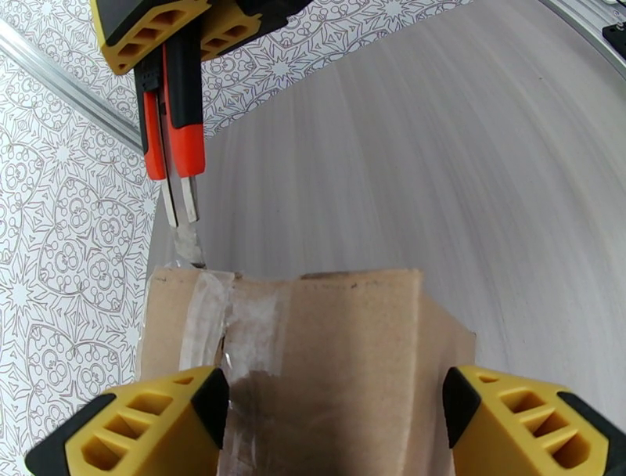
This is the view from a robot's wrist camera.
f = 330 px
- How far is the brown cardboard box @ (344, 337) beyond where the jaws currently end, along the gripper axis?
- 0.7 cm.
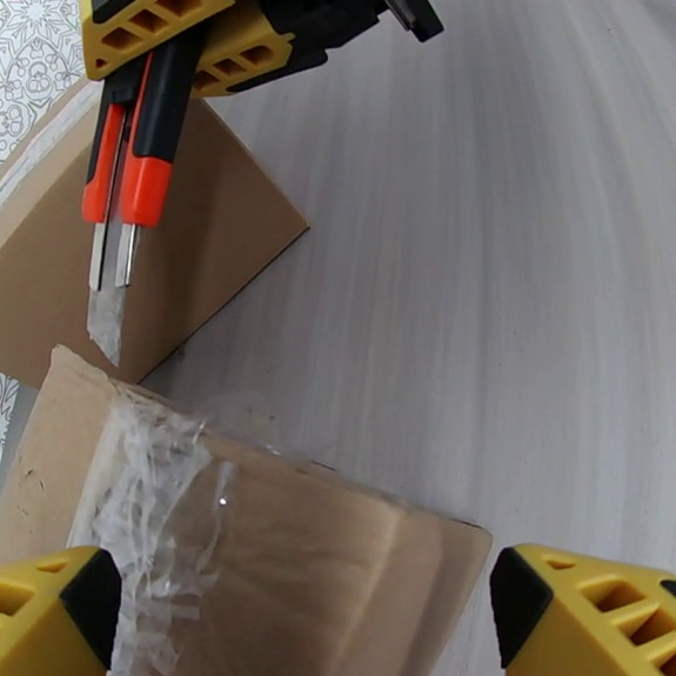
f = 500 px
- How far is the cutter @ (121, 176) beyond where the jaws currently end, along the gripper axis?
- 8.7 cm.
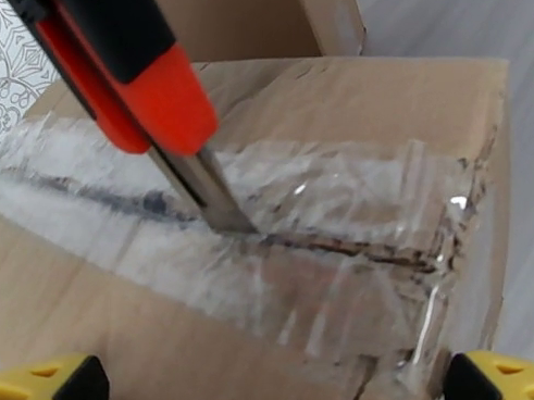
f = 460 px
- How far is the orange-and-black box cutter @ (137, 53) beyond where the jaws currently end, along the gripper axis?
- 1.4 cm.
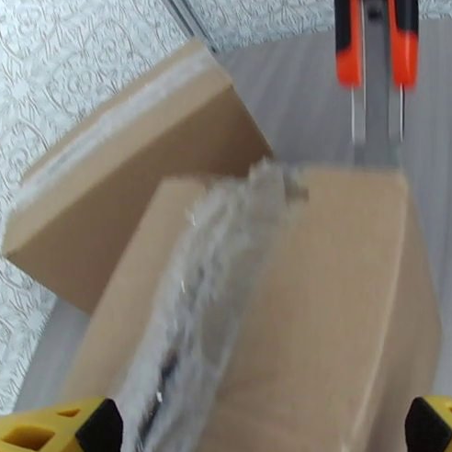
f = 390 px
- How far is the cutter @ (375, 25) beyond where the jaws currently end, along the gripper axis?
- 8.0 cm.
